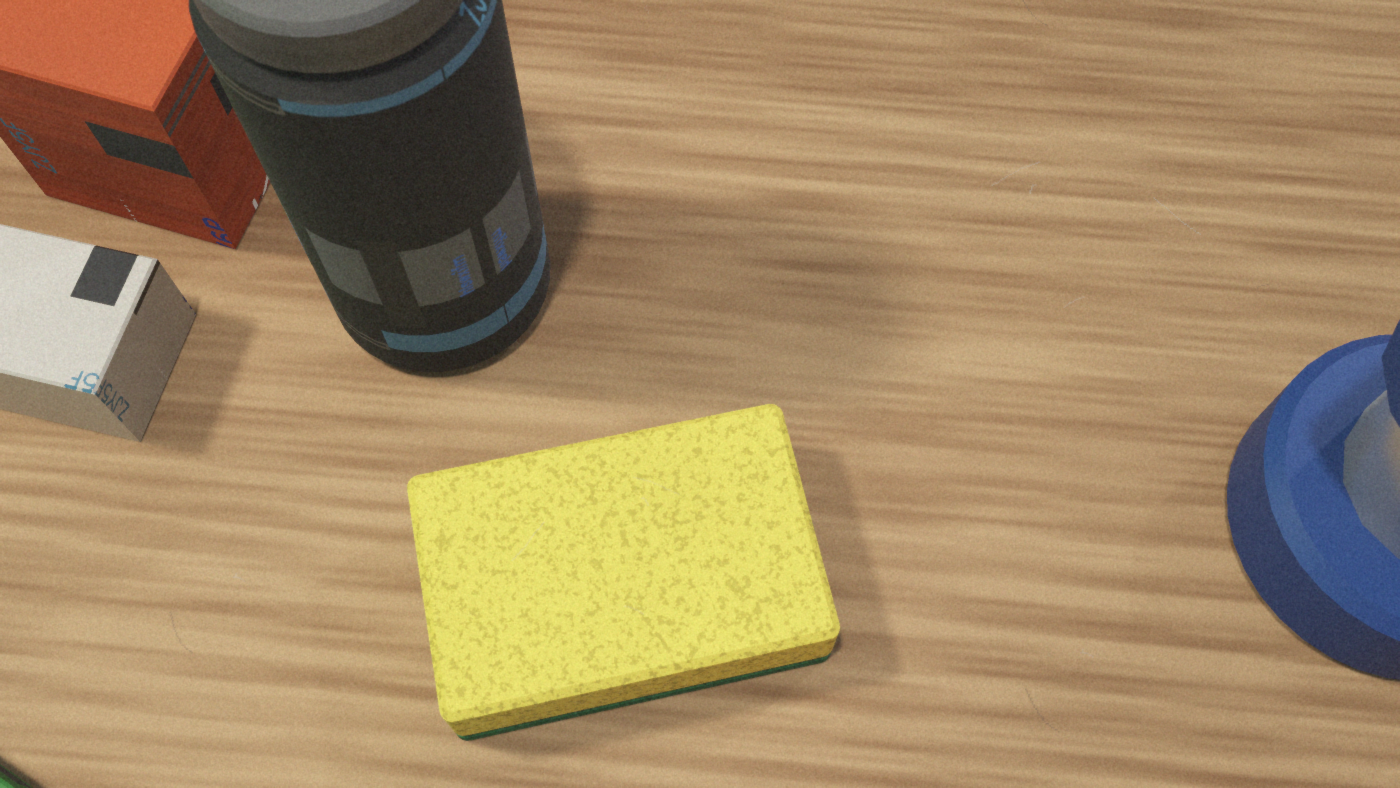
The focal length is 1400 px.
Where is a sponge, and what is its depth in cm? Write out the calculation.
Location: (618, 571)
Edges: (425, 612), (812, 526)
Apparent size = √((812 − 425)² + (612 − 526)²) = 396 px
Physical size ≈ 9.8 cm
Depth = focal length × physical size / apparent size = 1400 × 9.8 / 396 = 34.6 cm
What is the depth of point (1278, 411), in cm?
36.2
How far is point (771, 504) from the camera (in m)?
0.35
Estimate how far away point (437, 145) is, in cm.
30.2
